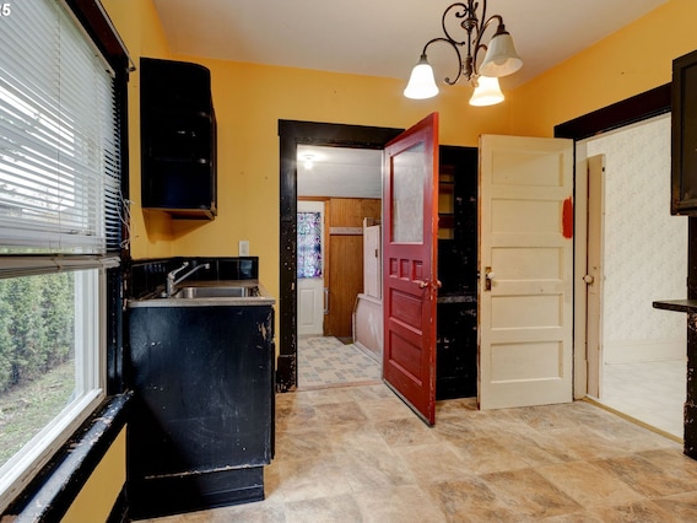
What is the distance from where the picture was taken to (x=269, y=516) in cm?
167

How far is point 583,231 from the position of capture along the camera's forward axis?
118 inches

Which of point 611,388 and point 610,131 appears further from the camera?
point 611,388

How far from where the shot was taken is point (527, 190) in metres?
2.85

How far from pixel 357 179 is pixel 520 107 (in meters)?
2.22

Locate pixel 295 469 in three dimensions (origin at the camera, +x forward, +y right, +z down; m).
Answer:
(2.02, -0.27, 1.06)

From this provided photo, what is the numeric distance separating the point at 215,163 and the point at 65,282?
1.47 m

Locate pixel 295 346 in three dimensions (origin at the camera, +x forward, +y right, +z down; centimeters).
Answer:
(308, -42, 66)

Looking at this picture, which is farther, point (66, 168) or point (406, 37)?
point (406, 37)

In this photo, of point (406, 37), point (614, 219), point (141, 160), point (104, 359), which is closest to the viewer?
point (104, 359)

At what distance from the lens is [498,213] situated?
9.25ft

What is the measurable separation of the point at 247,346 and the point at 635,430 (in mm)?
2458

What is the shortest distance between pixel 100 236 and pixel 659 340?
5001 millimetres

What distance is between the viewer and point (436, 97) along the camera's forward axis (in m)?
3.24

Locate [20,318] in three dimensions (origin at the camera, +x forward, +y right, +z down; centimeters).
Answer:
(104, -86, 15)

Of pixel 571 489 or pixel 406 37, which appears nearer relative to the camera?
pixel 571 489

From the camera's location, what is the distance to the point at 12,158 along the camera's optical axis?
96cm

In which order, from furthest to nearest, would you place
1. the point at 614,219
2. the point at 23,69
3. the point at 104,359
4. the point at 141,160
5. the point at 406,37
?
the point at 614,219 > the point at 406,37 > the point at 141,160 > the point at 104,359 > the point at 23,69

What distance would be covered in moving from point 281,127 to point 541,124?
6.75 feet

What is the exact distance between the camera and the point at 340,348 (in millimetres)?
4922

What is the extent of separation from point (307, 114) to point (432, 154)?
1.12m

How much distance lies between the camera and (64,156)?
1.23 m

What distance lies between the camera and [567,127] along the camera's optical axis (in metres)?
2.91
